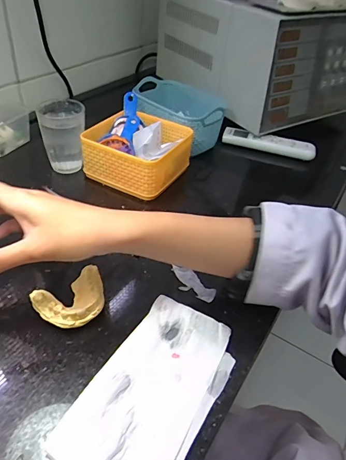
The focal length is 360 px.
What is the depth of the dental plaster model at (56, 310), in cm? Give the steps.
Endpoints: (35, 310), (101, 279)
Real size ≈ 7.3 cm
Size in pixels = sqrt((101 - 35)^2 + (310 - 279)^2) = 73 px
Distance = focal length * real size / size in pixels = 360 * 7.3 / 73 = 36.0 cm
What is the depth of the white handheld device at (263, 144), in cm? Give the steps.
Endpoints: (222, 134), (316, 153)
Real size ≈ 18.7 cm
Size in pixels = sqrt((316 - 222)^2 + (153 - 134)^2) = 96 px
Distance = focal length * real size / size in pixels = 360 * 18.7 / 96 = 70.1 cm
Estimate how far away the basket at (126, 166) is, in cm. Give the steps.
Endpoints: (81, 151), (190, 151)
Real size ≈ 16.8 cm
Size in pixels = 190 - 81 = 109 px
Distance = focal length * real size / size in pixels = 360 * 16.8 / 109 = 55.5 cm
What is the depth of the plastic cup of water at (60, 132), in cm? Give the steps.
Endpoints: (60, 99), (60, 173)
Real size ≈ 11.1 cm
Size in pixels = 173 - 99 = 74 px
Distance = focal length * real size / size in pixels = 360 * 11.1 / 74 = 54.0 cm
